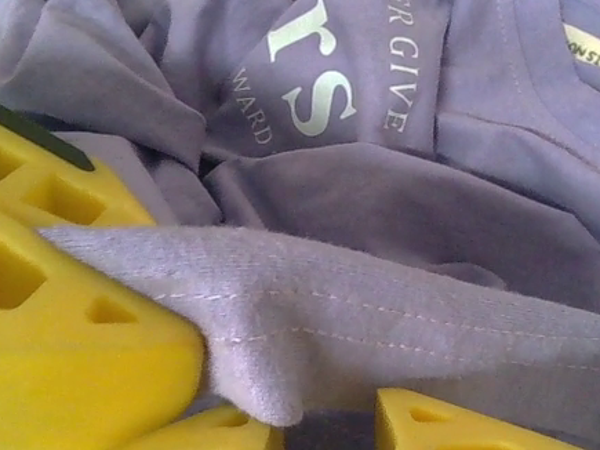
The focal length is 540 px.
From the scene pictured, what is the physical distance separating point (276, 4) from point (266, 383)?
0.659ft

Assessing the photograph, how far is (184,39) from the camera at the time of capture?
24.6cm

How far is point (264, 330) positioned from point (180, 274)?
0.56 inches

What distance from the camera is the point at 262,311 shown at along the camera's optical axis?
0.251 feet

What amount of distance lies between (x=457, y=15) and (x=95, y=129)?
146 mm

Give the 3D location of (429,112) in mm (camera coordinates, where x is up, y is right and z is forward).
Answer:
(42, 48, 198)

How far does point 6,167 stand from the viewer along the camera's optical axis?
0.286 ft

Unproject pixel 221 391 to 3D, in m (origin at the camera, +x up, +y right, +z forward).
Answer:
(-0.025, -0.012, 0.082)

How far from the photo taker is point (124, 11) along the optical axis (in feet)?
0.90

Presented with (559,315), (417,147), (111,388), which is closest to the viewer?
(111,388)

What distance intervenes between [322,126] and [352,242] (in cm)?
5.9

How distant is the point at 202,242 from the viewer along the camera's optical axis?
7.7cm

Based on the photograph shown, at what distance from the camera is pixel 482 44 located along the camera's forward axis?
208 mm

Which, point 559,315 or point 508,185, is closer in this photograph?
point 559,315

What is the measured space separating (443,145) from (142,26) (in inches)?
6.36

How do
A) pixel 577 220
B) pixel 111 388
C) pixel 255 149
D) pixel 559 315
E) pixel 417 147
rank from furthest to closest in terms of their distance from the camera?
pixel 255 149
pixel 417 147
pixel 577 220
pixel 559 315
pixel 111 388

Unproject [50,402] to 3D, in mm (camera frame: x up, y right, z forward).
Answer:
(-21, -29, 65)

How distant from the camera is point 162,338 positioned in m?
0.07

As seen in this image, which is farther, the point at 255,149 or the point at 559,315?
the point at 255,149

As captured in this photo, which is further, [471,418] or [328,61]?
[328,61]

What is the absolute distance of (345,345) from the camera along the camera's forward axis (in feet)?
0.28

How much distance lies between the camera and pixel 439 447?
0.07m

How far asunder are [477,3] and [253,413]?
0.613 feet
